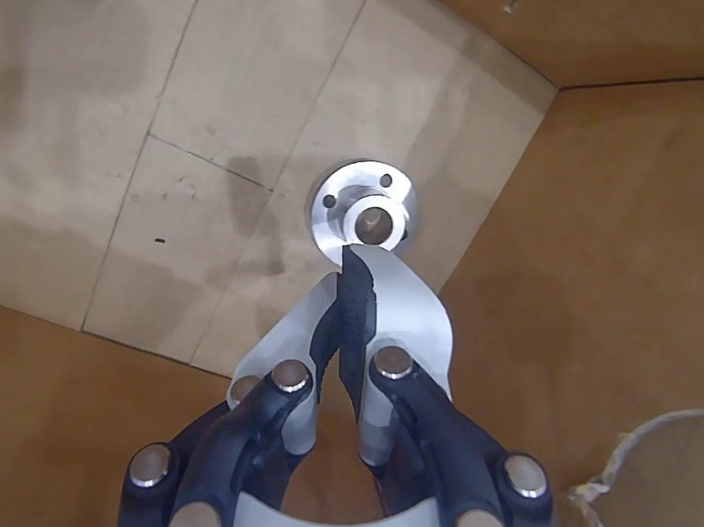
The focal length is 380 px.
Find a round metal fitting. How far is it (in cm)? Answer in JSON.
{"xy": [365, 201], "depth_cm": 18.8}
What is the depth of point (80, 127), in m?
0.163
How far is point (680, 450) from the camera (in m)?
0.099
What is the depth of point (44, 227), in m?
0.174
